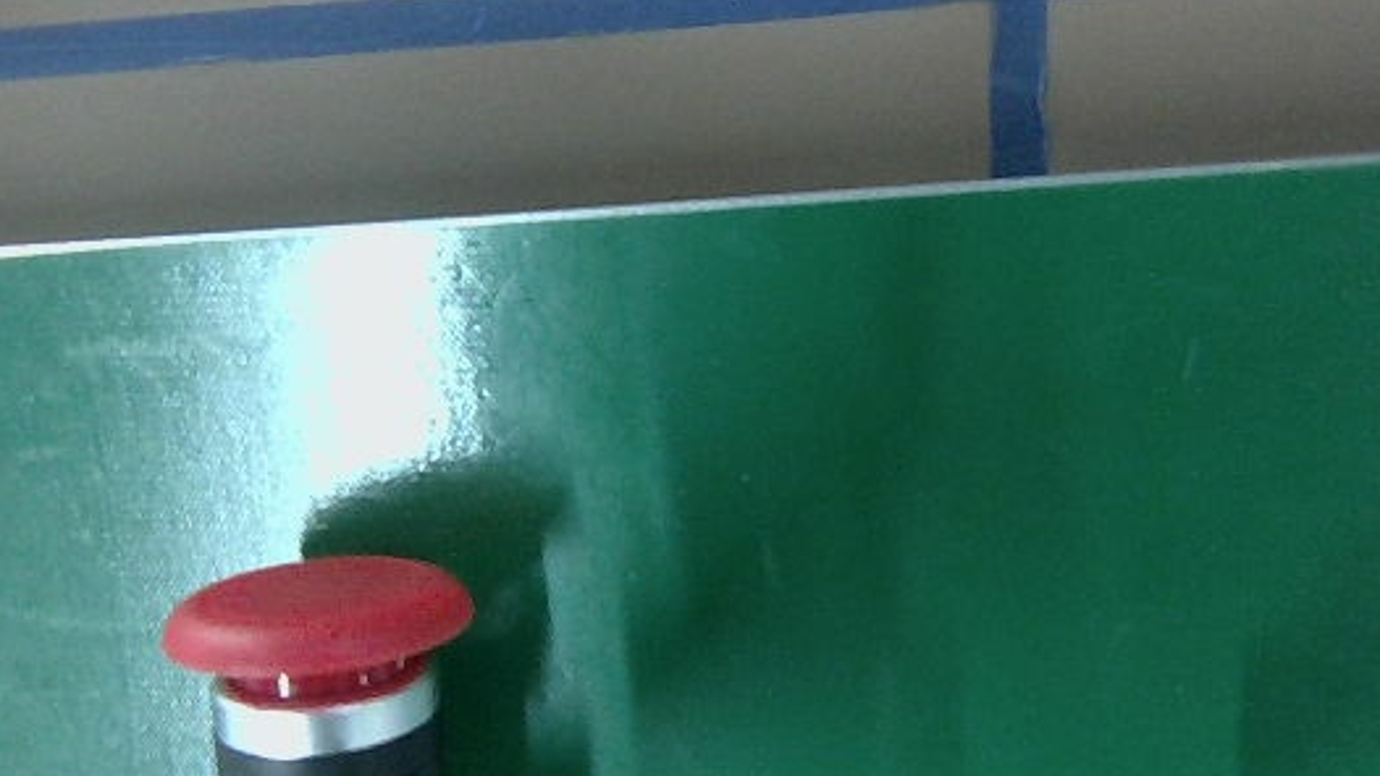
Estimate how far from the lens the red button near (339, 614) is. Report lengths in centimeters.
Estimated at 15.5 centimeters.
